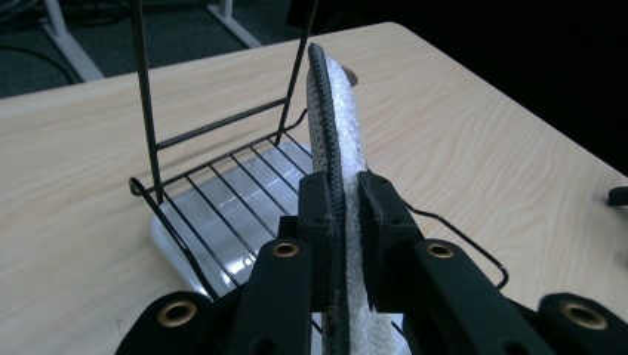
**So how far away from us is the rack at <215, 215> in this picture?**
0.228 meters, roughly.

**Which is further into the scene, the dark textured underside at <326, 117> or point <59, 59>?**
Point <59, 59>, by depth.

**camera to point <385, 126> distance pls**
It's 0.362 meters away.

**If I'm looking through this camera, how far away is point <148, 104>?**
I'd say 0.157 meters.

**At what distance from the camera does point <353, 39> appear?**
I'd say 0.479 meters.

